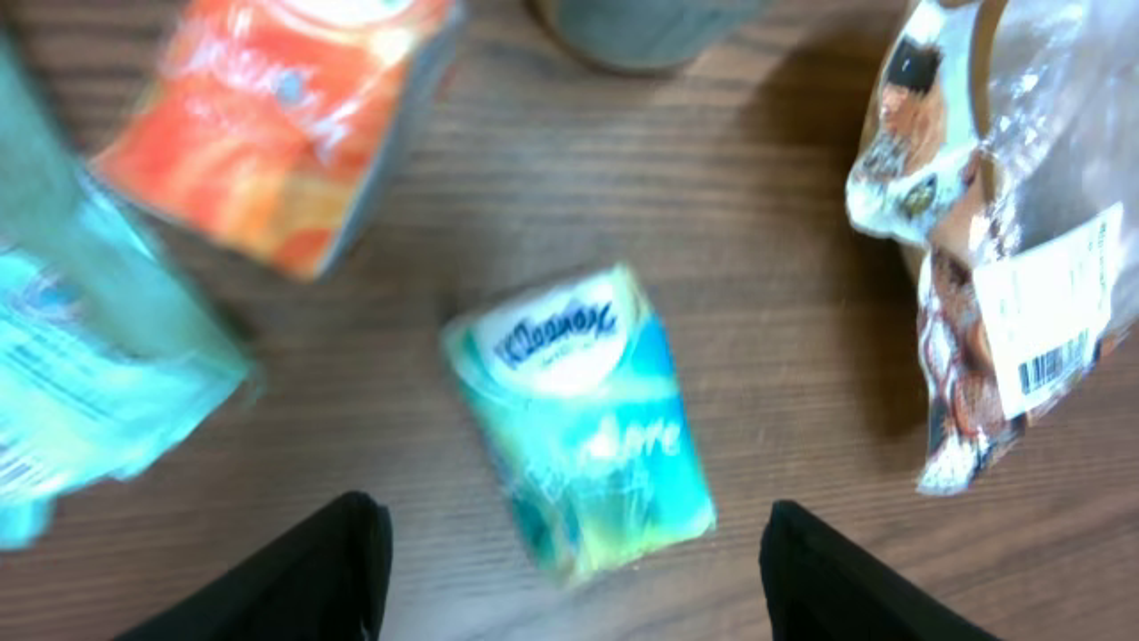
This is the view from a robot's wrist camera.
The teal packet @ (559, 357) — real length? (in cm) Number only.
7
i wonder if the teal packet @ (559, 357) is wider than 2 centimetres
yep
Along the viewing direction, how far away is the teal packet @ (559, 357)? (in cm) Number only.
14
